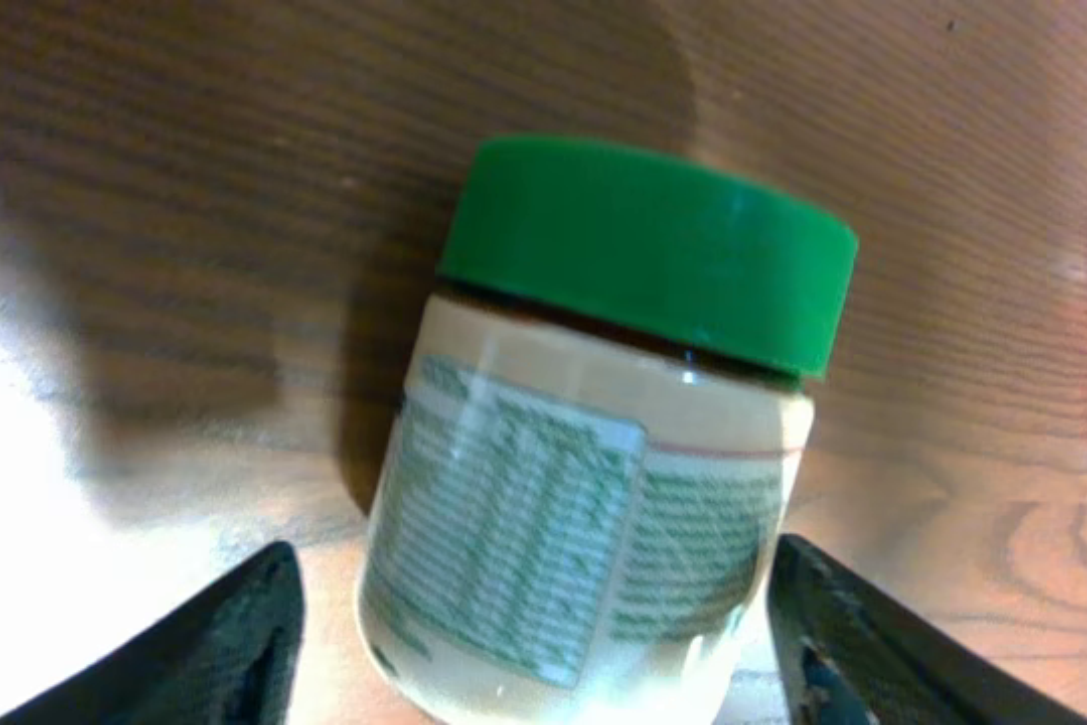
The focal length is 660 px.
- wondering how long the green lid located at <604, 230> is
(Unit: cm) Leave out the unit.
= 5.8
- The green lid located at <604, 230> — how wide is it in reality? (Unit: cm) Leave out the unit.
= 2.1
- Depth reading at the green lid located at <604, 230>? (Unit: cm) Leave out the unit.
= 8.3
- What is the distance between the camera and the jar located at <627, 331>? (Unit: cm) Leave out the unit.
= 8.5
